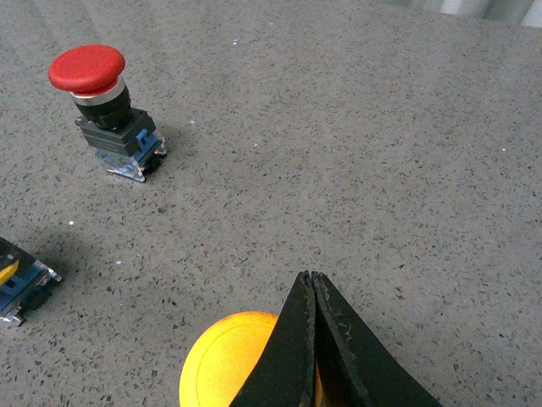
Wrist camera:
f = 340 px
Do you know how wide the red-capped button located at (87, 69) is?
approximately 36 millimeters
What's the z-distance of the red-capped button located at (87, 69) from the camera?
approximately 171 millimeters
